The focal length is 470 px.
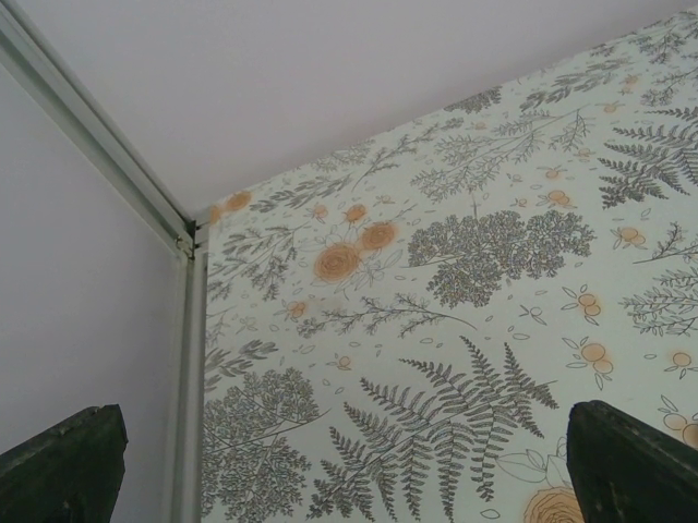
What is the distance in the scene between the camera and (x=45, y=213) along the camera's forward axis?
34.6 centimetres

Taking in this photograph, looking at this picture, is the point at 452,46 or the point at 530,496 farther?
the point at 452,46

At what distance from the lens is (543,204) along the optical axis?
0.361 m

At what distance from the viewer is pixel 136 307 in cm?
41.8

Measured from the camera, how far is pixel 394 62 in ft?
1.491

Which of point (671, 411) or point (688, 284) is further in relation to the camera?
point (688, 284)

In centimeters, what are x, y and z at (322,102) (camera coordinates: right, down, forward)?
(-2.7, -15.8, 46.9)

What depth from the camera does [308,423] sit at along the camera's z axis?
12.14 inches

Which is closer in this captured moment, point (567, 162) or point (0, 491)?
point (0, 491)

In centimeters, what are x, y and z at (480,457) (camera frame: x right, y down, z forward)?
(7.3, 10.8, 26.3)

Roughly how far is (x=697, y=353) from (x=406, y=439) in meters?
0.167

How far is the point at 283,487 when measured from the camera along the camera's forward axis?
287 millimetres

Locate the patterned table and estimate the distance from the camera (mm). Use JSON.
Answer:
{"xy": [481, 272], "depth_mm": 340}

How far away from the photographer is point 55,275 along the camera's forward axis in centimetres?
33.4

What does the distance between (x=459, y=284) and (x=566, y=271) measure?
70 mm

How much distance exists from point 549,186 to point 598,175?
0.035 metres

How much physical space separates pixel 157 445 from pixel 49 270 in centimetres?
15.9

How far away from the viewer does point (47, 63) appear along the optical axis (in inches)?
14.95
